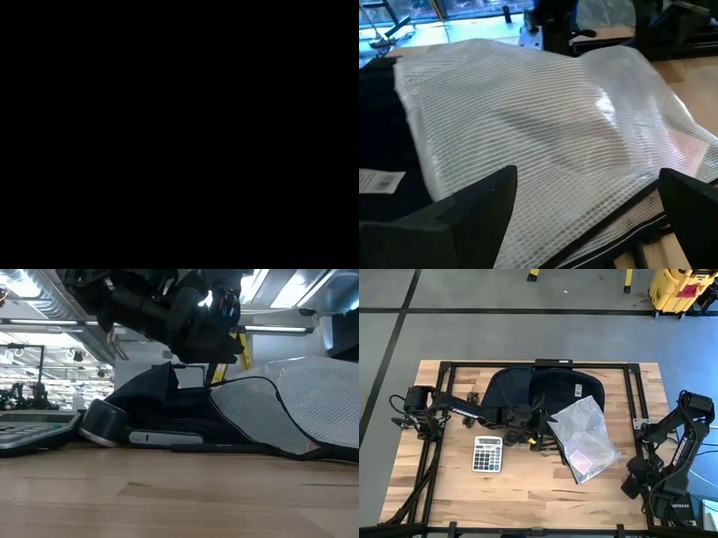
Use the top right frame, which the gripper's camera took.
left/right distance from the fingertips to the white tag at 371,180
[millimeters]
My estimate is 249 mm to the left.
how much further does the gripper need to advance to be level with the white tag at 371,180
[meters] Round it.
I'd say 0.16 m.
